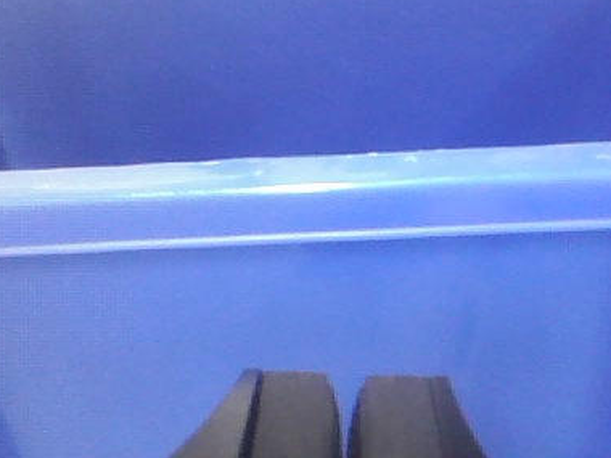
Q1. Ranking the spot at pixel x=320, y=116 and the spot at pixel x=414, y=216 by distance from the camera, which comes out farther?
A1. the spot at pixel x=320, y=116

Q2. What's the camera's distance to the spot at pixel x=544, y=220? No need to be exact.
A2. ~19 centimeters

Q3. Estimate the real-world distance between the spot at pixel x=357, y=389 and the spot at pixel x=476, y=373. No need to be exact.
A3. ~3 centimeters

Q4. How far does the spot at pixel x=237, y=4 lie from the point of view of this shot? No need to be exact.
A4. ~49 centimeters

